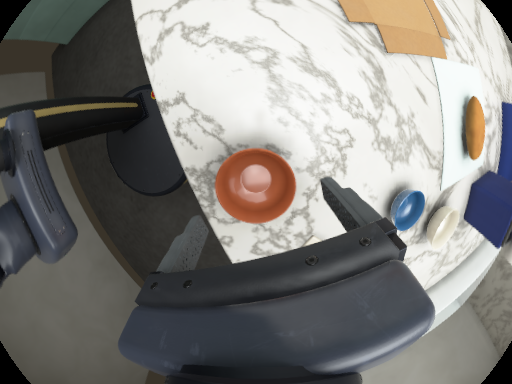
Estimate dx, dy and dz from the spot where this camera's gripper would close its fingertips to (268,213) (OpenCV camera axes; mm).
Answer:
(12, 15, 77)

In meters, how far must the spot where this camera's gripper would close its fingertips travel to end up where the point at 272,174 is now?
0.09

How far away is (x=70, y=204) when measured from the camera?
3.416 ft

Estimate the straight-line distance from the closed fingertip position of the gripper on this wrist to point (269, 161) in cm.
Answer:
8.8

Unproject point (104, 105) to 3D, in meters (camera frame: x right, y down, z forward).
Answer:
(-0.529, -0.302, 0.411)

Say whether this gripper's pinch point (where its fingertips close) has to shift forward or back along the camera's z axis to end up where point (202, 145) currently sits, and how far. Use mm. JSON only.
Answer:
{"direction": "forward", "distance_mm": 73}

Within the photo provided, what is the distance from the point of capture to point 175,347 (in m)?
0.04

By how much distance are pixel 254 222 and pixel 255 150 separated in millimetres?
91

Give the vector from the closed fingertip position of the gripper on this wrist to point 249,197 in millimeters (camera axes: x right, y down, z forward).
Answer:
(-13, -6, 92)

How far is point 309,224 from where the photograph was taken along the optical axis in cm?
27.6

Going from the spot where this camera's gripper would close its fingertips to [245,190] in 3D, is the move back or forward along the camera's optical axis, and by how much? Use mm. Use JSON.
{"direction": "forward", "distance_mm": 91}

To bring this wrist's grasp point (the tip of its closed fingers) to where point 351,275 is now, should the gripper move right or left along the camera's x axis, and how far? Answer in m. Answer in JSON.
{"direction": "right", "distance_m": 0.026}

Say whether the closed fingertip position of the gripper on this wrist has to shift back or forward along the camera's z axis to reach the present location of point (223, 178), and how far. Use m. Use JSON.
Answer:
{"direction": "forward", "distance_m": 0.064}

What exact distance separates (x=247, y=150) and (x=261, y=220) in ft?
0.30

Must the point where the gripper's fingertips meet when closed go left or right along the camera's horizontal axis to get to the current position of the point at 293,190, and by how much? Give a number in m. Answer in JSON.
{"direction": "right", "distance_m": 0.040}

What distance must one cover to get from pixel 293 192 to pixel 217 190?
0.09 m

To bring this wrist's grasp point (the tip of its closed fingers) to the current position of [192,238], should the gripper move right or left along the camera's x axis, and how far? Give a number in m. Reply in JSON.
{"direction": "left", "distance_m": 0.055}

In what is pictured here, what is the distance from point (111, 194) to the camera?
112.7 cm

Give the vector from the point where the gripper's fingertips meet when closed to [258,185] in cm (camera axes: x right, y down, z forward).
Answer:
(-0.1, -2.2, 8.8)

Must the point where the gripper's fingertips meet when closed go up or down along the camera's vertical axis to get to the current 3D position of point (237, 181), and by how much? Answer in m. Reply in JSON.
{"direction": "up", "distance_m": 0.028}
